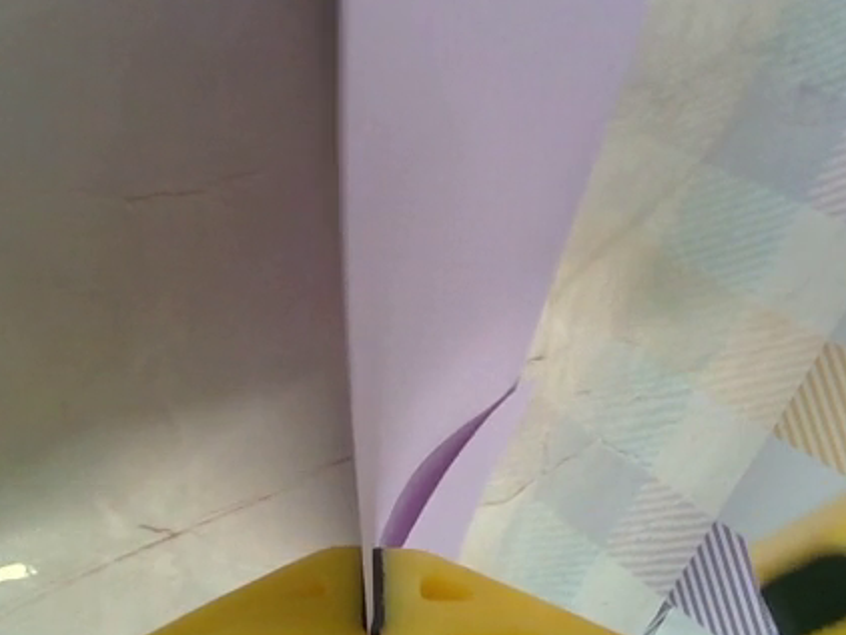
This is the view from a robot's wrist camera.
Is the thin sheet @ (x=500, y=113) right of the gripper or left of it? right
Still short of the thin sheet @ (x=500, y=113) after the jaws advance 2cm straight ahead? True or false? true
